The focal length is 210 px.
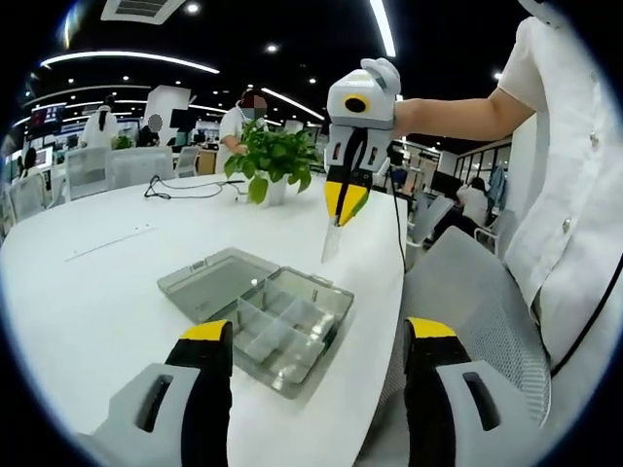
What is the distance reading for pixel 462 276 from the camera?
253mm

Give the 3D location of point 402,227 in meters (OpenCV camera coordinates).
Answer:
(0.366, -0.022, 0.815)

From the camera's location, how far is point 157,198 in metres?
0.591

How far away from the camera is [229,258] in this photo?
333 millimetres

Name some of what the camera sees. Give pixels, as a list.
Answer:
- box (292,376)

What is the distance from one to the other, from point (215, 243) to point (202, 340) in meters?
0.366

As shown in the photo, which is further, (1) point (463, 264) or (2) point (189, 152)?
(2) point (189, 152)

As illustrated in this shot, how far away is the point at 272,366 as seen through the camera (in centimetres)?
18.6

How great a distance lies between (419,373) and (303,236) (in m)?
0.481

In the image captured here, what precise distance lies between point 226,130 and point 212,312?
1.391 m

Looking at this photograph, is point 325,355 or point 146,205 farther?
point 146,205

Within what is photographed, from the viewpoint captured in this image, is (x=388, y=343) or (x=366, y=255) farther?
(x=366, y=255)

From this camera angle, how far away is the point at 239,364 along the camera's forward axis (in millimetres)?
173

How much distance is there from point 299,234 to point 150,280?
1.246 feet

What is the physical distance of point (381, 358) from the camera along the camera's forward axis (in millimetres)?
218

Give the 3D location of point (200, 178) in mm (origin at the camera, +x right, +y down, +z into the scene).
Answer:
(-664, -309, 1012)

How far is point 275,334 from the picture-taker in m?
0.197

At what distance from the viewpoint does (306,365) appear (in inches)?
7.72
